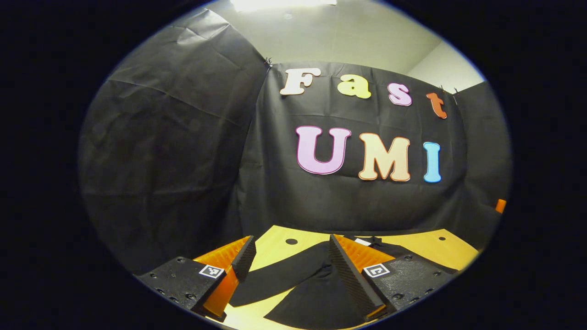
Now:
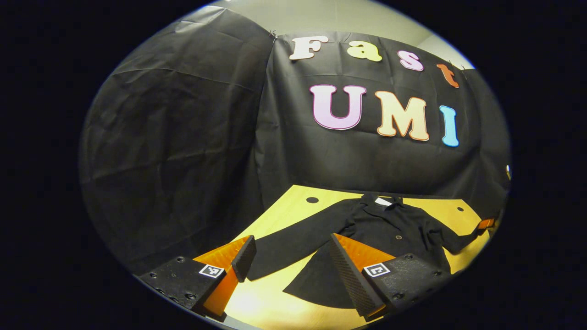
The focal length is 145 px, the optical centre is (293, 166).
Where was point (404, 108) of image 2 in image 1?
[387, 150]
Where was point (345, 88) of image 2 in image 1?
[330, 130]
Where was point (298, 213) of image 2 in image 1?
[277, 254]
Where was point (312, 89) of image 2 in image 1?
[298, 130]
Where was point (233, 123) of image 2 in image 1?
[219, 161]
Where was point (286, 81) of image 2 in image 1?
[274, 118]
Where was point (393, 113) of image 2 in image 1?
[375, 156]
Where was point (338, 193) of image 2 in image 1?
[317, 235]
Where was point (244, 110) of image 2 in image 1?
[230, 148]
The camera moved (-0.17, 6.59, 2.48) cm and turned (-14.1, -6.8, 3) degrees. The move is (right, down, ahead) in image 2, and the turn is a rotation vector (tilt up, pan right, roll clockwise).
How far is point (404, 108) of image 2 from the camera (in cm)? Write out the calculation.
Match in image 1: (387, 150)
Lens distortion: too large to triangulate
Estimated depth: about 57.6 cm
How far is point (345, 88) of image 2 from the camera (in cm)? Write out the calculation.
Match in image 1: (330, 130)
Lens distortion: too large to triangulate
Estimated depth: about 67.2 cm
